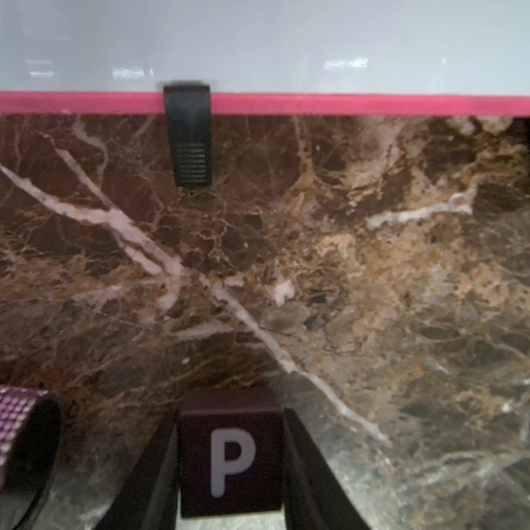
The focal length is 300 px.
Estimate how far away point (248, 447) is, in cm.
8.1
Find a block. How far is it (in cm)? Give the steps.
Location: (232, 422)
Edges: (179, 453), (281, 451)
Apparent size = √((281 - 179)² + (453 - 451)²) = 102 px
True size ≈ 2.8 cm
Distance = focal length · true size / apparent size = 300 · 2.8 / 102 = 8.2 cm
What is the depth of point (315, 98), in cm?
9.0
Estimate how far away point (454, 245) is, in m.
0.112
